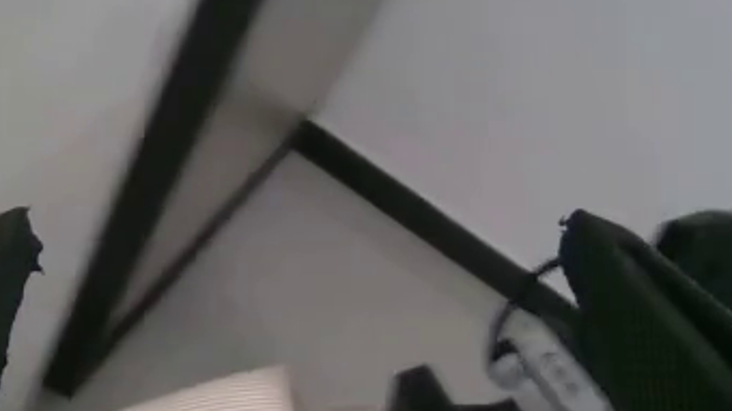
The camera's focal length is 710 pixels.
The point at (528, 250) from the point at (491, 108), distance in meters?

0.28

What depth would a depth sensor at the camera report for the point at (674, 143) in meters?

1.25

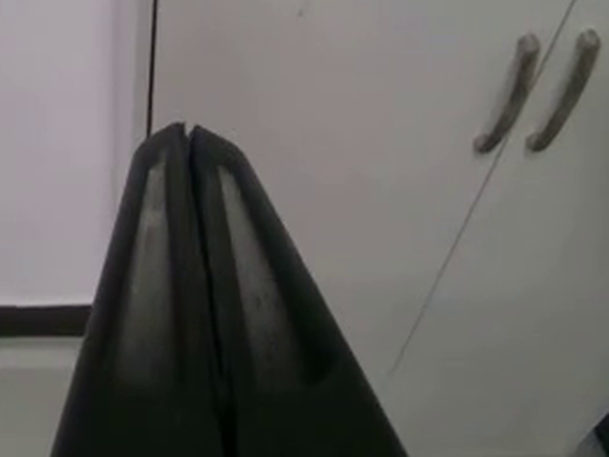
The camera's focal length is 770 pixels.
The point at (554, 36) from the point at (540, 313), distance in meters?

0.33

What depth would a depth sensor at the camera report for the point at (554, 36) in meters?

0.54

